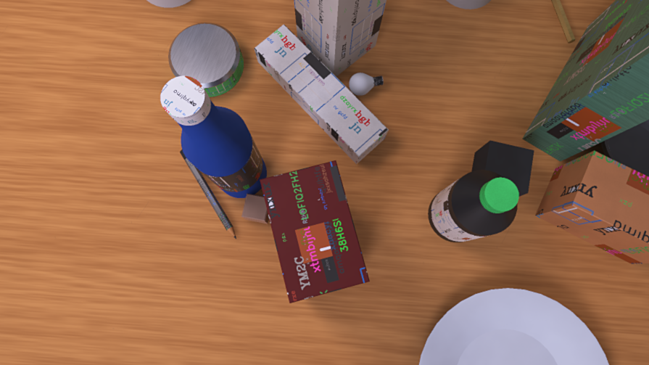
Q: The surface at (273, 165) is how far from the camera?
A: 52.8 cm
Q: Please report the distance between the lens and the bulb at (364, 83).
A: 52.3 cm
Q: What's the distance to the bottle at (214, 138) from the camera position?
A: 34.9 cm
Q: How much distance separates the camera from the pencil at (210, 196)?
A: 51.1 cm
